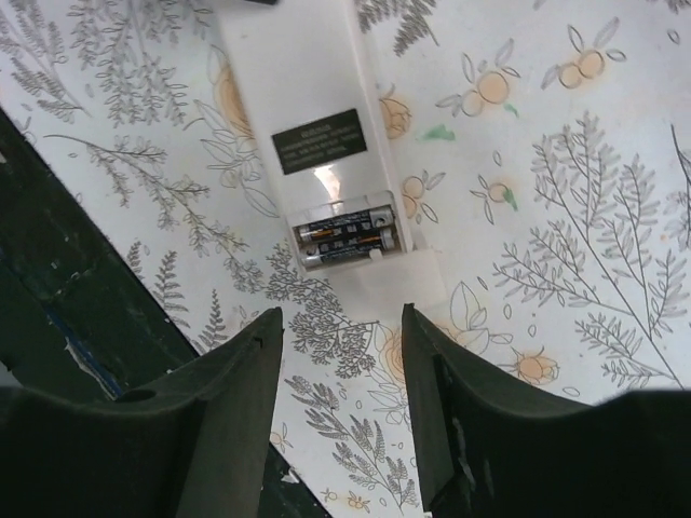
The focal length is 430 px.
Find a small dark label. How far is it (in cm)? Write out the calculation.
Position in the image: (335, 137)
Opposite edges: (279, 155), (361, 129)
Size in the image = sqrt((361 - 279)**2 + (155 - 129)**2) = 86 px
Actual size ~ 3.5 cm
Depth = focal length * actual size / size in the image = 430 * 3.5 / 86 = 17.5 cm
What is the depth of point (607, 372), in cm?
20.3
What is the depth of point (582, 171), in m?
0.17
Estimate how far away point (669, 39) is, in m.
0.16
